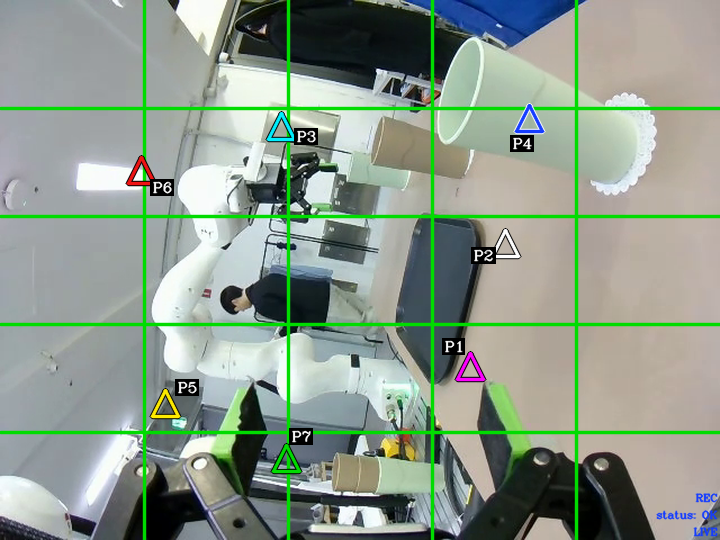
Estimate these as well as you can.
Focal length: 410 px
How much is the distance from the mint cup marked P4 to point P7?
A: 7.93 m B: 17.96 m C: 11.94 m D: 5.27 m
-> D
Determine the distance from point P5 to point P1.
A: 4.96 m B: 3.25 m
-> A
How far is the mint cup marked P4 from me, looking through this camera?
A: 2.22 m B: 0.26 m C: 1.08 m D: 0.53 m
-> B
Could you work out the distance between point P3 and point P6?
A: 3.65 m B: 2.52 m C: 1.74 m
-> C
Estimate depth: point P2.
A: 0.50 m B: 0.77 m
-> A
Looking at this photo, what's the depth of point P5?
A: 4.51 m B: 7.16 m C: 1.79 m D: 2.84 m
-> A
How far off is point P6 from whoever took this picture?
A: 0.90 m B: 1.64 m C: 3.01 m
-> C
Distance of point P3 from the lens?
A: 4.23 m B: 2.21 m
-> A
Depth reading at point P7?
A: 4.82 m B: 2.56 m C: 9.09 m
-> A
